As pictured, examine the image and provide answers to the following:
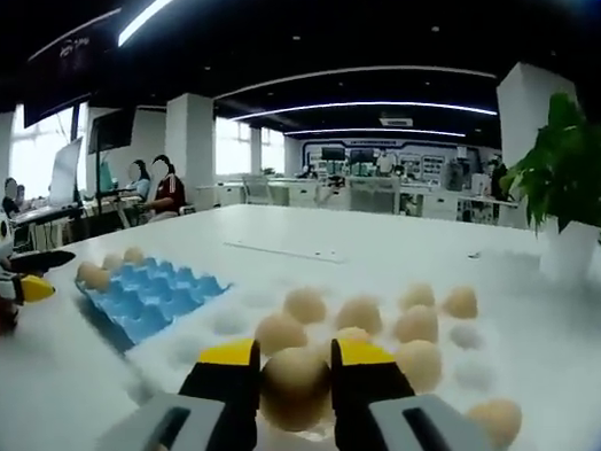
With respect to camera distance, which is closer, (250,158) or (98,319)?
(98,319)

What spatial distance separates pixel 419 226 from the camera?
0.739 metres

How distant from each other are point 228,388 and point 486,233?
0.864 meters

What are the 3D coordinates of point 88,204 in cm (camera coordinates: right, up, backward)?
(-202.9, 20.7, -165.3)

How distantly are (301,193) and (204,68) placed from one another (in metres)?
2.521

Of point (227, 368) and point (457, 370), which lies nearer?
point (227, 368)

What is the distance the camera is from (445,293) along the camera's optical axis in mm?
306

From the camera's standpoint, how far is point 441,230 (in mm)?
697

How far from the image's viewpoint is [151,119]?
4.081 metres

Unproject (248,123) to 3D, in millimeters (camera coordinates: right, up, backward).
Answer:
(-1352, 2671, -5819)

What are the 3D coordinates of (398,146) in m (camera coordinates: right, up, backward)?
(2.479, 2.000, -5.527)

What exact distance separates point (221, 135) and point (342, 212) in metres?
5.351

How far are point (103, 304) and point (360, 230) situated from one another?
0.653 meters

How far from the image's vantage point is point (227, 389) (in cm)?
6.2

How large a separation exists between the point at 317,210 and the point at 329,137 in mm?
5476

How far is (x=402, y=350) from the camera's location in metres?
0.140

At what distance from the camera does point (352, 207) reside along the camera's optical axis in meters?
2.034

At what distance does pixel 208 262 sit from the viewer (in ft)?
1.466

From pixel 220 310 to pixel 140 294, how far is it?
113 mm

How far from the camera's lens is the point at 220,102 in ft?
15.374

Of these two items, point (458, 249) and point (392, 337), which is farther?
point (458, 249)

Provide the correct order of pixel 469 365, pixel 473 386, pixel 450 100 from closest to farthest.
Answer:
pixel 473 386
pixel 469 365
pixel 450 100

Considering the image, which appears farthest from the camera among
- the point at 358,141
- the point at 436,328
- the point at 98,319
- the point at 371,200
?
the point at 358,141
